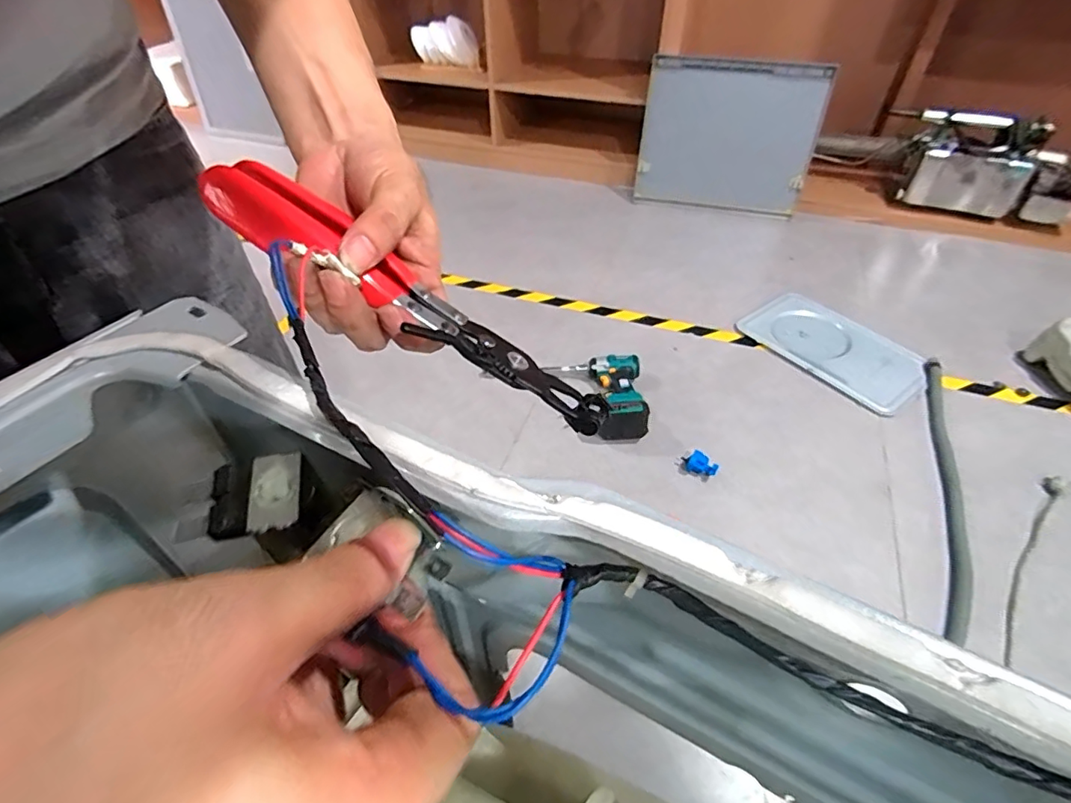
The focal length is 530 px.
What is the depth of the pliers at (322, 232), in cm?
26.9
